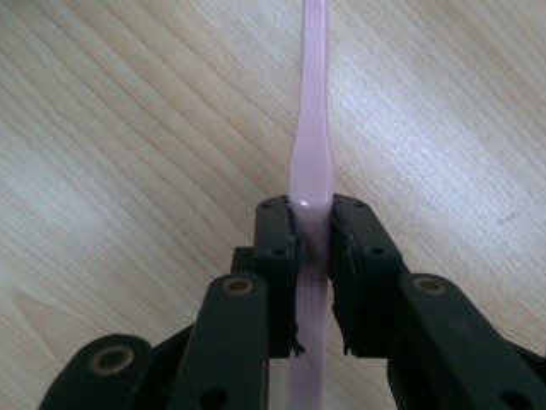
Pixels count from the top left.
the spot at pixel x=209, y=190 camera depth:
154 mm
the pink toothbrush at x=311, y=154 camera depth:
96 mm
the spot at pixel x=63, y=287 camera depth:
165 mm
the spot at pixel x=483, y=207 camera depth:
143 mm
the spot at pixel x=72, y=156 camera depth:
158 mm
